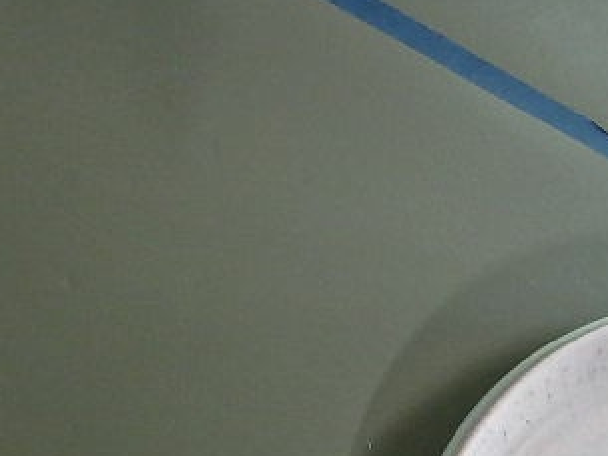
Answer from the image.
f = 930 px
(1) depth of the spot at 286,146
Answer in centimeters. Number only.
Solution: 34.0
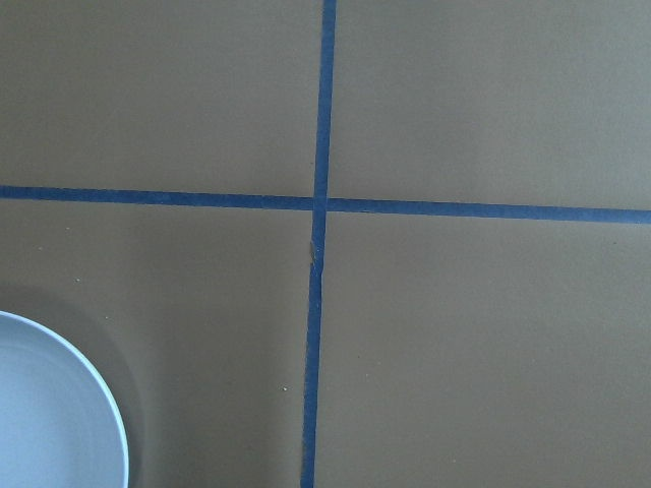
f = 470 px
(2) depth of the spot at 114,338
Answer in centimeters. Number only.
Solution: 36.3
